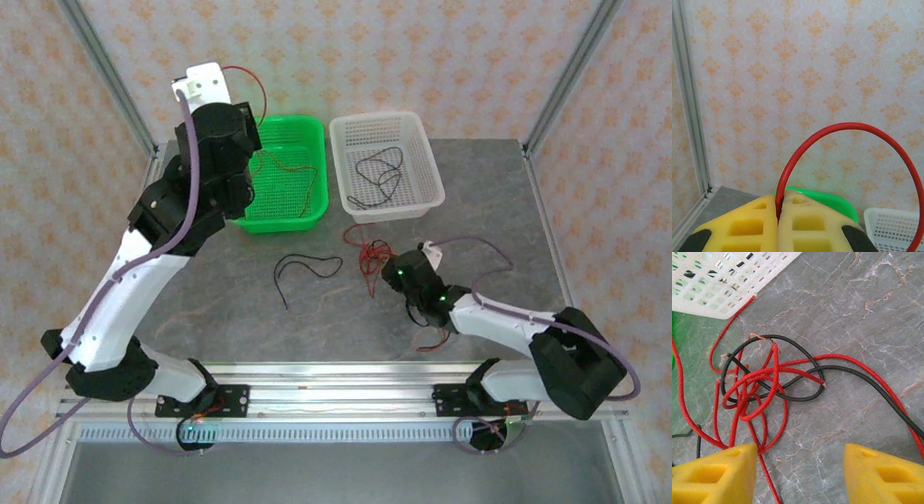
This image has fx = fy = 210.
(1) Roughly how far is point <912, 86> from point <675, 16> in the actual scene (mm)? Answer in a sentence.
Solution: The estimated distance from point <675, 16> to point <912, 86> is 602 millimetres.
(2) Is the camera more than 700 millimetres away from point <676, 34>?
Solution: no
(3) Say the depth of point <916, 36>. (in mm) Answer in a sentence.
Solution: Point <916, 36> is at a depth of 451 millimetres.
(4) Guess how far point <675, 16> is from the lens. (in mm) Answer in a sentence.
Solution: Point <675, 16> sits 496 millimetres from the camera.
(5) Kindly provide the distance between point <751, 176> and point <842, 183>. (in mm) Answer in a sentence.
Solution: As the crow flies, point <751, 176> to point <842, 183> is 315 millimetres.
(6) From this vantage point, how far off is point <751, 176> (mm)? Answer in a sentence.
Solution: The distance from the camera to point <751, 176> is 735 millimetres.
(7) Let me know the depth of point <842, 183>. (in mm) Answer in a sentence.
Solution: Point <842, 183> is at a depth of 663 millimetres.
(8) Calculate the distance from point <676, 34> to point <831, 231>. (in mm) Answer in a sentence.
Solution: In the real scene, point <676, 34> and point <831, 231> are separated by 621 millimetres, point to point.
